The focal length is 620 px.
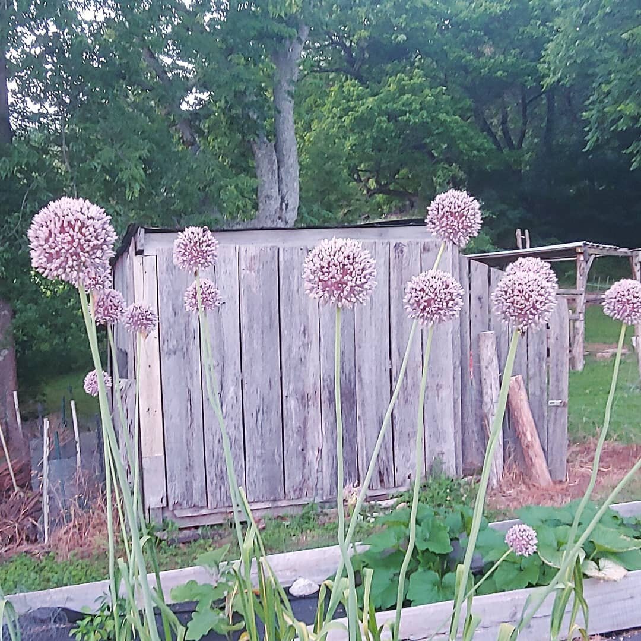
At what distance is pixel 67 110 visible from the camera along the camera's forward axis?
6.46 metres

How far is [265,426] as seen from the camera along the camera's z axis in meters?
3.87

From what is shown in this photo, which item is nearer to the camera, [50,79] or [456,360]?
[456,360]

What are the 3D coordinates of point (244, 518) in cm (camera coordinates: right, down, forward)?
(-47, 122, 381)

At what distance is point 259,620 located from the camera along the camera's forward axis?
97.4 inches

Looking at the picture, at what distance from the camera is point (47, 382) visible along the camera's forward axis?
24.1 feet

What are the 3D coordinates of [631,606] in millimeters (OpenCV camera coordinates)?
(1234, 1134, 2455)

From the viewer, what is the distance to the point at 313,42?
1522 centimetres

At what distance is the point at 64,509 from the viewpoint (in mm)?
3955

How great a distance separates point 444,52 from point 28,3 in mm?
14018

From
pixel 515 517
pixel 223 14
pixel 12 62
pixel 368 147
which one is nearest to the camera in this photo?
pixel 515 517

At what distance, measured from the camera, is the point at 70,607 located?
2.50 m

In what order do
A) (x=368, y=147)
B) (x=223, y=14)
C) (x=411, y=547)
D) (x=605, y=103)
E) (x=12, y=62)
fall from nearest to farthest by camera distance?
1. (x=411, y=547)
2. (x=12, y=62)
3. (x=223, y=14)
4. (x=605, y=103)
5. (x=368, y=147)

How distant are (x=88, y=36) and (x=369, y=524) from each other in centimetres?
560

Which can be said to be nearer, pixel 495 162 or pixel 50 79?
pixel 50 79

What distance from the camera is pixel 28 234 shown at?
45.1 inches

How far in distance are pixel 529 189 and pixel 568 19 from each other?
247 inches

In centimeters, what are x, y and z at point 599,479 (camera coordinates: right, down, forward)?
(208, 118, 461)

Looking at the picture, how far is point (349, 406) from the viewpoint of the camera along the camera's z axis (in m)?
3.99

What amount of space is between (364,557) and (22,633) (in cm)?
130

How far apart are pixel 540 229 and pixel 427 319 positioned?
64.1 ft

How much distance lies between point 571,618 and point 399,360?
2602 millimetres

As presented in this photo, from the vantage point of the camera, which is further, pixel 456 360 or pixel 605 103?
pixel 605 103
